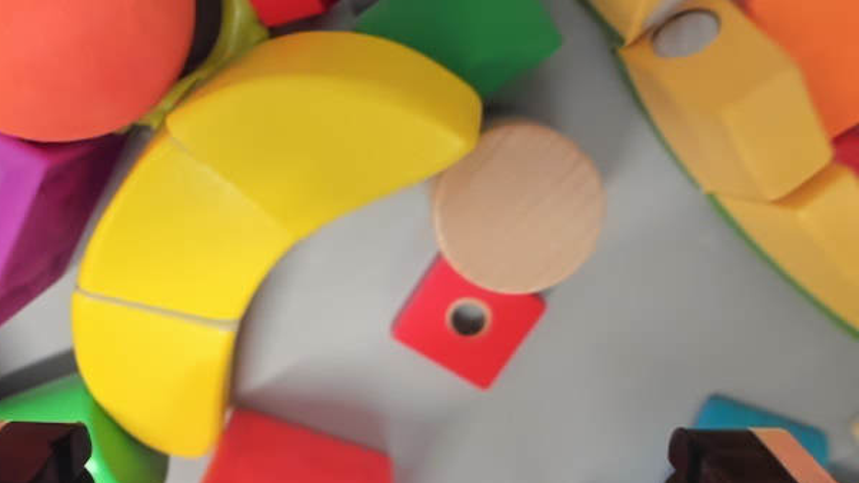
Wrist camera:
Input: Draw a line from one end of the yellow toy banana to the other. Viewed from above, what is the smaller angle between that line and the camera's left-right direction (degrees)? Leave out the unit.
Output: 52
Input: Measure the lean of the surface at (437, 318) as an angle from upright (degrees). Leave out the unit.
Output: 89
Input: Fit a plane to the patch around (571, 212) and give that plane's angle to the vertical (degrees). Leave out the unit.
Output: 88
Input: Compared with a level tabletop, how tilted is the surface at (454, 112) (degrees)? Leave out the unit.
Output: 55
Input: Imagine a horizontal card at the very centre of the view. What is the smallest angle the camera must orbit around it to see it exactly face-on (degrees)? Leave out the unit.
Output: 15
